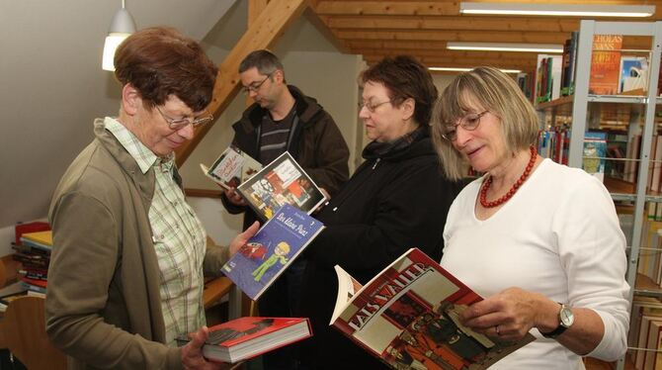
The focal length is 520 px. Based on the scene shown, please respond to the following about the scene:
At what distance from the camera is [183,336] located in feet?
4.48

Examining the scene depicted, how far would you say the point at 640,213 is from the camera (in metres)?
2.45

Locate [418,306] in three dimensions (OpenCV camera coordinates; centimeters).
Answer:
(18, 25, 109)

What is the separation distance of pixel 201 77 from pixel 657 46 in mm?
2161

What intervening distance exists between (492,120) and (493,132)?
3 centimetres

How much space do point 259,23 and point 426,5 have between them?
2.29m

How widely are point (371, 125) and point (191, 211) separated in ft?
2.53

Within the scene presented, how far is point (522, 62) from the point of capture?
829 cm

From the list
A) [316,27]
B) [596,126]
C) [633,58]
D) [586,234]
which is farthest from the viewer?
[316,27]

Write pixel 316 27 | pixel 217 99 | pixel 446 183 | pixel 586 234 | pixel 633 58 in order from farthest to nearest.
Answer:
pixel 316 27
pixel 217 99
pixel 633 58
pixel 446 183
pixel 586 234

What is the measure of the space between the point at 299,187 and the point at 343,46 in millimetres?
6021

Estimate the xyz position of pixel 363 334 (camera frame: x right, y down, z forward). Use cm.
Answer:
(7, 32, 113)

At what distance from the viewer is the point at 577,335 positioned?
1080 mm

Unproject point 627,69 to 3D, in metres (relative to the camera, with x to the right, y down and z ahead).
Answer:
(1.46, -0.57, 2.57)

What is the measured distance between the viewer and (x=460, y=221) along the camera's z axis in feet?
4.69

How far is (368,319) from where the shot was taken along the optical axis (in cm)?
113

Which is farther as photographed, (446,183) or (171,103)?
(446,183)

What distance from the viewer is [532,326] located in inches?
40.8

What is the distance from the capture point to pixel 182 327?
138cm

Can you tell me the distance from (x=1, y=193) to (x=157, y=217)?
2.12 m

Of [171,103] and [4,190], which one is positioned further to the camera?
[4,190]

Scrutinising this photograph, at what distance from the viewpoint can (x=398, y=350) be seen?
3.83 ft

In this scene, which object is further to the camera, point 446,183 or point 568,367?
point 446,183
